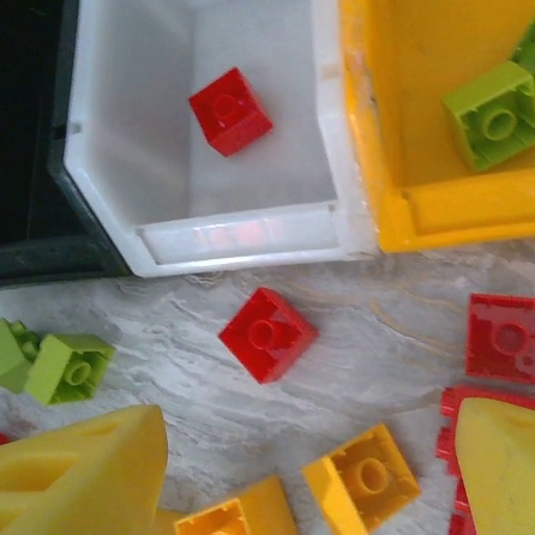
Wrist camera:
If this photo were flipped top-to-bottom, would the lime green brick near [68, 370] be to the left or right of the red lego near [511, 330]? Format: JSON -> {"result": "left"}
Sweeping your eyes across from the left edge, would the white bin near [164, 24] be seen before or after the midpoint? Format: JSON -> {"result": "before"}
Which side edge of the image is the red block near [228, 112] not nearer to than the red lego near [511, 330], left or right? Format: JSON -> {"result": "right"}
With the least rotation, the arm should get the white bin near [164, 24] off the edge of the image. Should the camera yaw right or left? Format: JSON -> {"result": "right"}
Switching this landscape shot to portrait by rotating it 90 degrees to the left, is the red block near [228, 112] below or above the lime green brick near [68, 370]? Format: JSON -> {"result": "above"}
